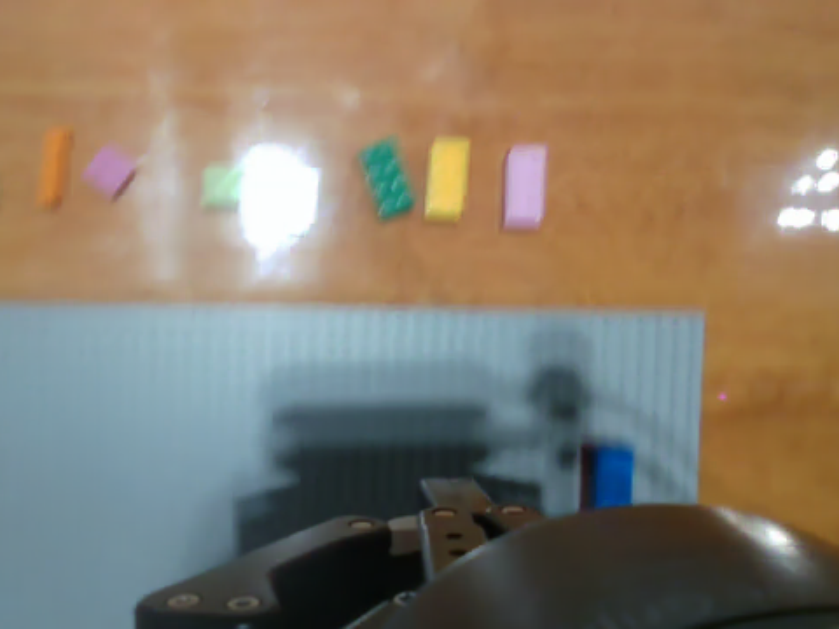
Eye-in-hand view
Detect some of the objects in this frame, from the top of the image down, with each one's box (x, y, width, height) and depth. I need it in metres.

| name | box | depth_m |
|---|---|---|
| orange toy brick | [38, 128, 34, 82] | 0.347 |
| yellow toy brick | [425, 136, 45, 86] | 0.351 |
| green toy brick | [360, 138, 54, 82] | 0.352 |
| pink toy brick | [503, 145, 44, 86] | 0.353 |
| pink toy brick | [84, 147, 52, 52] | 0.345 |
| light green toy brick | [201, 164, 42, 44] | 0.350 |
| blue toy brick | [593, 446, 41, 62] | 0.347 |

